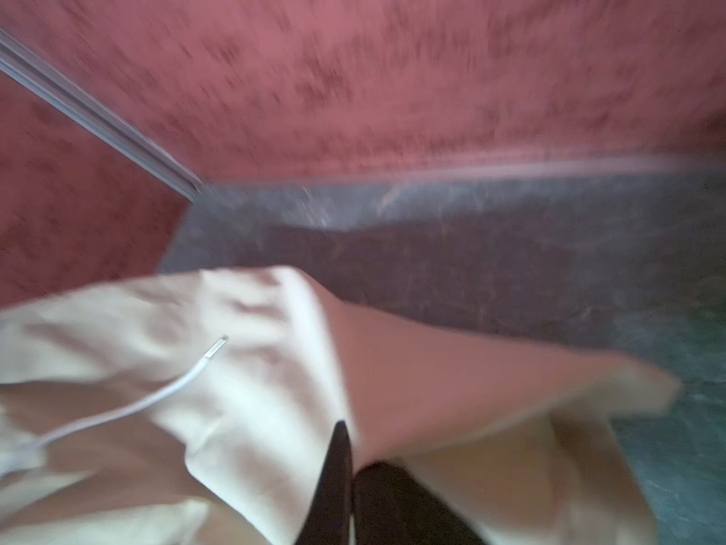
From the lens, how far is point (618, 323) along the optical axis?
21.1 cm

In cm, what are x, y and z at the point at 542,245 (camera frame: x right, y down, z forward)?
(14.1, -2.0, 24.9)

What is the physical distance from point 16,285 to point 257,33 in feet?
1.67

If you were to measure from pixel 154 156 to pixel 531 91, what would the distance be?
0.60 m

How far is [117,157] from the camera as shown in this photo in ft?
1.68

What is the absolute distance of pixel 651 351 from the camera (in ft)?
0.65

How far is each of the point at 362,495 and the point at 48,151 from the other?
2.138 feet

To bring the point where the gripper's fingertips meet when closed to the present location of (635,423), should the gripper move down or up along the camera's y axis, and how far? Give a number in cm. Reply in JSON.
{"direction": "down", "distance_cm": 3.5}

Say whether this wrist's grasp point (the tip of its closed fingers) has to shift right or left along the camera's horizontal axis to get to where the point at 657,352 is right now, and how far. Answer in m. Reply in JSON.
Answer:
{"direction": "right", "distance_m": 0.185}

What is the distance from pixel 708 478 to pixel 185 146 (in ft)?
2.15

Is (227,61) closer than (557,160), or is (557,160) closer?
(557,160)

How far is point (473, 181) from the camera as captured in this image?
0.980ft

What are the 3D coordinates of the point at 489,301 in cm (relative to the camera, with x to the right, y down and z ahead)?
(10.1, 2.2, 25.1)

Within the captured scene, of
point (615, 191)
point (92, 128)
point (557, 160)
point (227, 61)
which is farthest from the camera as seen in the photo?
point (92, 128)

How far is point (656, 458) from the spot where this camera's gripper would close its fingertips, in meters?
0.20

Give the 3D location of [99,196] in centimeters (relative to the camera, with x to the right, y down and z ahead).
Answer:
(-45.6, -12.2, 49.9)

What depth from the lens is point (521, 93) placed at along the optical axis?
24.2 centimetres

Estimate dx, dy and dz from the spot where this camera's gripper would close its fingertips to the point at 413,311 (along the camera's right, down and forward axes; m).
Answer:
(0.050, -0.016, 0.182)

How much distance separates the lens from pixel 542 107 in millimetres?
248

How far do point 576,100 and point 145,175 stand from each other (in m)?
0.66

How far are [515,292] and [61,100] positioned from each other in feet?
2.14

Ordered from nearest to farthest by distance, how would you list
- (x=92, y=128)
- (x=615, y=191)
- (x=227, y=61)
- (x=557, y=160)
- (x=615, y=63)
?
(x=615, y=63) < (x=615, y=191) < (x=557, y=160) < (x=227, y=61) < (x=92, y=128)

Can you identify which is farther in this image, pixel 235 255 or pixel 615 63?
pixel 235 255

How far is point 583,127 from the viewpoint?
253 millimetres

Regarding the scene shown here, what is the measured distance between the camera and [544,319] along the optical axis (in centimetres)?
23.0

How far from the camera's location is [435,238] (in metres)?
0.29
